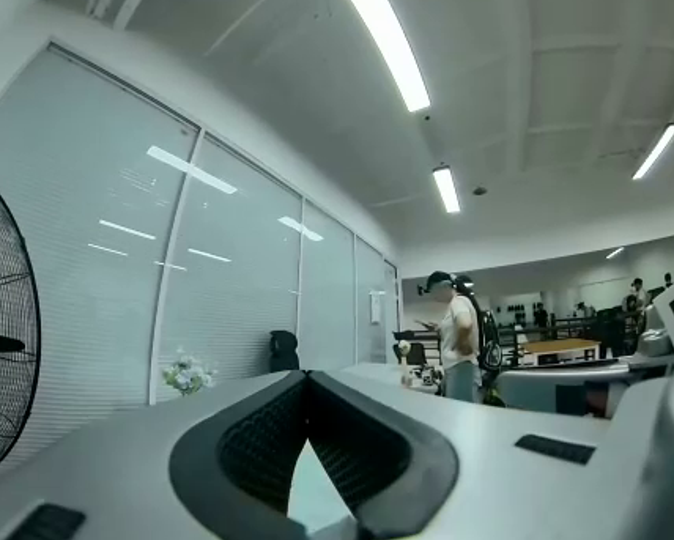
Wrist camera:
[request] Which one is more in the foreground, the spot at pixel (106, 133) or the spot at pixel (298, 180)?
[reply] the spot at pixel (106, 133)
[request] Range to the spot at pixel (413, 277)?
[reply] 466 cm
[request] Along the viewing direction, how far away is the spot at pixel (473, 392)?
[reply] 145 cm
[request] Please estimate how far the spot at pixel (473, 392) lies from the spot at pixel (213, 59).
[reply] 312 cm
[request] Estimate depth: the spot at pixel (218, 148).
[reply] 137 cm
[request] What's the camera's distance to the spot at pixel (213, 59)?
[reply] 130 cm
